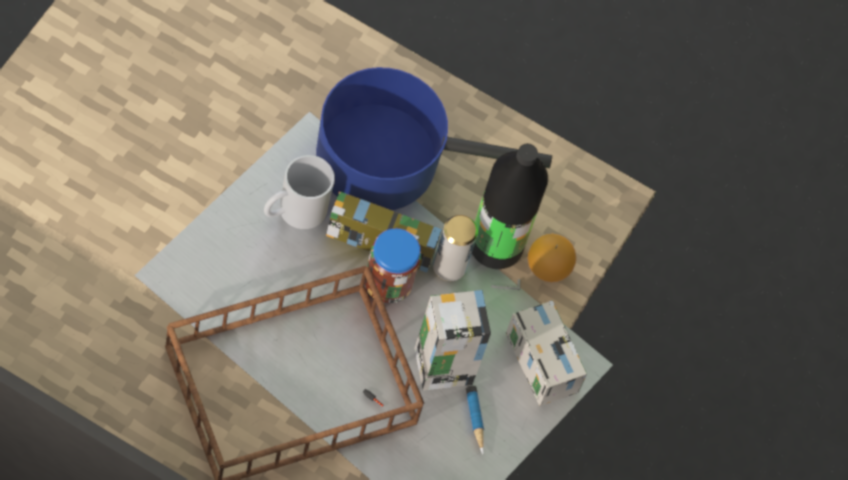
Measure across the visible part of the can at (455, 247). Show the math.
Actual size ~ 5.1 cm
Edges: (439, 242), (471, 253)
Size in the image = sqrt((471 - 439)**2 + (253 - 242)**2) = 34 px
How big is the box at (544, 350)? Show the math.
Actual size ~ 14.5 cm
Edges: (526, 310), (566, 396)
Size in the image = sqrt((566 - 526)**2 + (396 - 310)**2) = 95 px
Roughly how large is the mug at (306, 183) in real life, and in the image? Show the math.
Actual size ~ 11.5 cm
Edges: (289, 224), (317, 157)
Size in the image = sqrt((317 - 289)**2 + (224 - 157)**2) = 73 px
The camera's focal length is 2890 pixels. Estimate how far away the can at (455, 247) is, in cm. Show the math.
Depth = focal length * actual size / size in the image = 2890 * 5.1 / 34 = 433.5 cm
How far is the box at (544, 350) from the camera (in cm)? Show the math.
Depth = focal length * actual size / size in the image = 2890 * 14.5 / 95 = 441.1 cm
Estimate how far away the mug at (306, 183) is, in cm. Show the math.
Depth = focal length * actual size / size in the image = 2890 * 11.5 / 73 = 455.3 cm
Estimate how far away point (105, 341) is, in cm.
439.7
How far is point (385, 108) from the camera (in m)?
4.63
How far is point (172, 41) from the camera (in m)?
4.64
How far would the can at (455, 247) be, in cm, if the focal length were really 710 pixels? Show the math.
Depth = focal length * actual size / size in the image = 710 * 5.1 / 34 = 106.5 cm
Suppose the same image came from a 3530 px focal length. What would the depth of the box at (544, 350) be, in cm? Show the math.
Depth = focal length * actual size / size in the image = 3530 * 14.5 / 95 = 538.8 cm
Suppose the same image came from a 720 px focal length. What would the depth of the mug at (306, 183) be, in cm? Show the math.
Depth = focal length * actual size / size in the image = 720 * 11.5 / 73 = 113.4 cm
